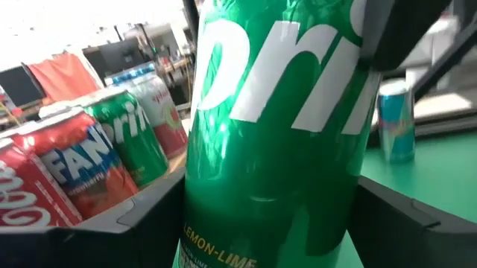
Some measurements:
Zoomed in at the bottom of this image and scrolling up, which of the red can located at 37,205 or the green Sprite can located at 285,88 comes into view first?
The red can
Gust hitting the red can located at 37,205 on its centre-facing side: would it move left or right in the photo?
Left
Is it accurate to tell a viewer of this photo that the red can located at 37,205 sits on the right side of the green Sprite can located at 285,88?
No
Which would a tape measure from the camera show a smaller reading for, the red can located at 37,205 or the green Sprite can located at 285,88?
The green Sprite can
